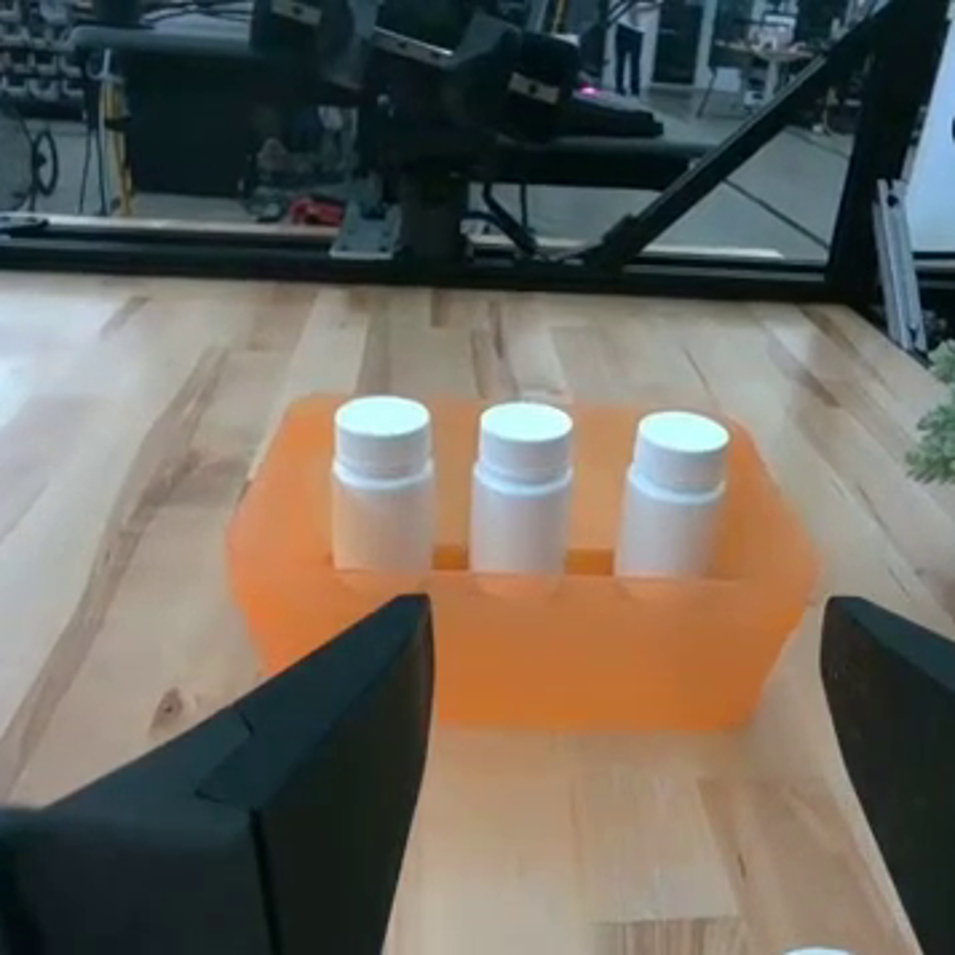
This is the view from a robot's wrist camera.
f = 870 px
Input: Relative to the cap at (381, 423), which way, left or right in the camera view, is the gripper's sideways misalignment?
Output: right
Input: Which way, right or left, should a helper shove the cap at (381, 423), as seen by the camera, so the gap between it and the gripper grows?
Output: left
